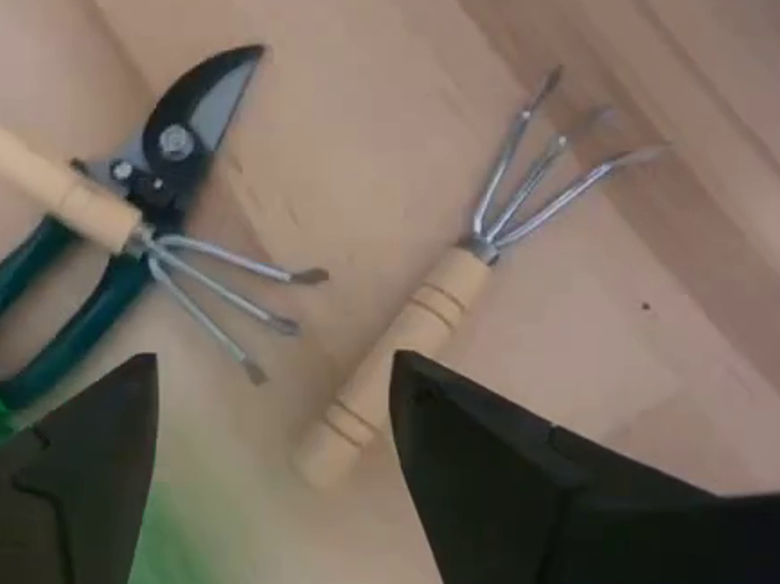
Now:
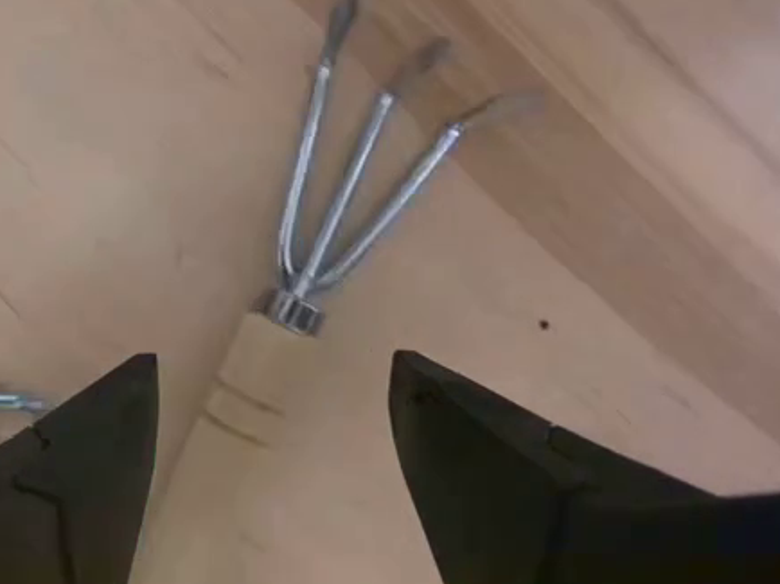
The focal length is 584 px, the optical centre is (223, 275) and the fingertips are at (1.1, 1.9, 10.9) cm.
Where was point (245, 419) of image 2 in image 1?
[442, 305]
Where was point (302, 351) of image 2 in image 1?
[485, 276]
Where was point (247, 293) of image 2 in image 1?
[451, 238]
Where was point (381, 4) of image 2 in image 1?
[568, 81]
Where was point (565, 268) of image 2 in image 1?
[666, 272]
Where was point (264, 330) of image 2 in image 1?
[462, 257]
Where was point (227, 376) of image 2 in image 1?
[431, 280]
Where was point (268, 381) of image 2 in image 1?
[460, 288]
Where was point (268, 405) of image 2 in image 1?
[459, 300]
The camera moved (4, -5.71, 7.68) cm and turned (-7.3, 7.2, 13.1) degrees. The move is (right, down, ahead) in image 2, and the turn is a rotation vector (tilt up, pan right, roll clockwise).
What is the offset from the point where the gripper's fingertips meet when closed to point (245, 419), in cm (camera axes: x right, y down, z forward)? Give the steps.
Same point in image 1: (442, 305)
Lens distortion: small
Without the rotation = (442, 305) rotated by (7.3, -7.2, -13.1) degrees = (356, 191)
Disparity in y = 191 − 419 = -228 px
Pixels from centre = 191 − 275 = -84 px
Depth = (focal length × move down − pixels from centre × move ahead) ÷ disparity = (584 × (-5.71) − (-84) × 7.68) ÷ (-228) = (-3334.64 − (-645.12)) ÷ (-228) = -2689.52 ÷ (-228) = 11.8 cm
Right of the camera = (x − centre x) × depth ÷ focal length = (245 − 223) × 11.8 ÷ 584 = 0.4 cm
Down from the camera = (y − centre y) × depth ÷ focal length = (419 − 275) × 11.8 ÷ 584 = 2.9 cm
From the fingertips = (right, down, depth) − fingertips = (0.4, 2.9, 11.8) − (1.1, 1.9, 10.9) = (-0.7, 1.0, 0.9) cm
Between the fingers? maybe
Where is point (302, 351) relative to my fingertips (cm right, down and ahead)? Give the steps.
Same point in image 1: (485, 276)
Lens distortion: small
Without the rotation = (485, 276) rotated by (7.3, -7.2, -13.1) degrees = (390, 154)
Disparity in y = 154 − 351 = -197 px
Pixels from centre = 154 − 275 = -121 px
Depth = (focal length × move down − pixels from centre × move ahead) ÷ disparity = (584 × (-5.71) − (-121) × 7.68) ÷ (-197) = (-3334.64 − (-929.28)) ÷ (-197) = -2405.36 ÷ (-197) = 12.2 cm
Right of the camera = (x − centre x) × depth ÷ focal length = (302 − 223) × 12.2 ÷ 584 = 1.7 cm
Down from the camera = (y − centre y) × depth ÷ focal length = (351 − 275) × 12.2 ÷ 584 = 1.6 cm
From the fingertips = (right, down, depth) − fingertips = (1.7, 1.6, 12.2) − (1.1, 1.9, 10.9) = (0.6, -0.3, 1.3) cm
Between the fingers? maybe
